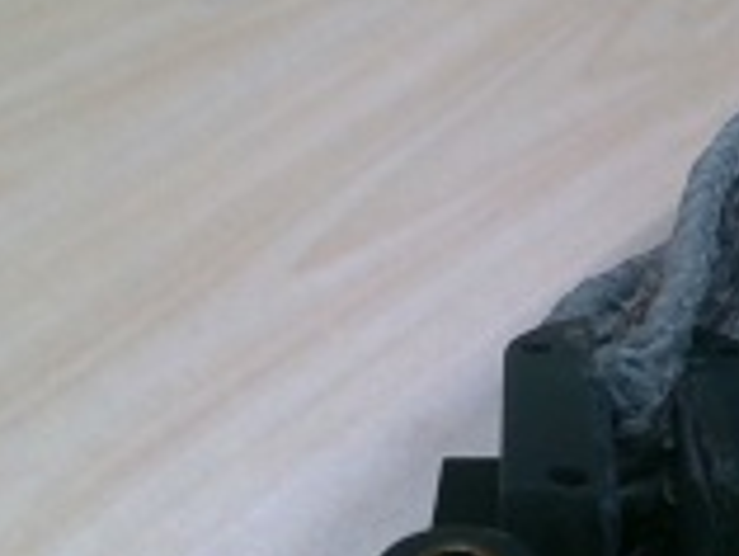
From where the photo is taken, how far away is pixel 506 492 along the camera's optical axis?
7.8cm

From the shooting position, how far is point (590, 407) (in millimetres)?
88

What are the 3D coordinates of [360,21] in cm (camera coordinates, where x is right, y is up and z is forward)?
(-0.1, 5.6, 23.3)

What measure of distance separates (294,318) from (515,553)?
0.401 ft

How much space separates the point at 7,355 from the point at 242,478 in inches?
2.03

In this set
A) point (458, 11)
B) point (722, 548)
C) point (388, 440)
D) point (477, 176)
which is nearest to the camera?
point (722, 548)

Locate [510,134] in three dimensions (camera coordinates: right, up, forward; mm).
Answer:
(29, 29, 208)

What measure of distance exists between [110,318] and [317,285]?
3.8 centimetres

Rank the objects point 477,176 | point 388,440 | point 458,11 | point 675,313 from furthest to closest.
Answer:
point 458,11 → point 477,176 → point 388,440 → point 675,313

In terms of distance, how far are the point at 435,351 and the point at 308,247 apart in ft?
0.11

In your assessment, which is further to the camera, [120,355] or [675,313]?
[120,355]

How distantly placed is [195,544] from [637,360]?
9.7 centimetres

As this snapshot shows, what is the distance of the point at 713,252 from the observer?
9.7 cm

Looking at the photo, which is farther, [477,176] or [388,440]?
[477,176]

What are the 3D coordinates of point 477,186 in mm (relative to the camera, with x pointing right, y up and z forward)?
(22, 18, 202)

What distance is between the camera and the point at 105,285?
0.20 metres

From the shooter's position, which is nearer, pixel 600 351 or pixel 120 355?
pixel 600 351

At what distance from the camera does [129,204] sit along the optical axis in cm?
21.1

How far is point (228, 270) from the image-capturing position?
199 millimetres

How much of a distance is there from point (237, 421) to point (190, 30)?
9.9 centimetres

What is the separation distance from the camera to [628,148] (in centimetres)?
20.2

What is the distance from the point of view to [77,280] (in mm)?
203

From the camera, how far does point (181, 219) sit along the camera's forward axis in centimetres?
20.8
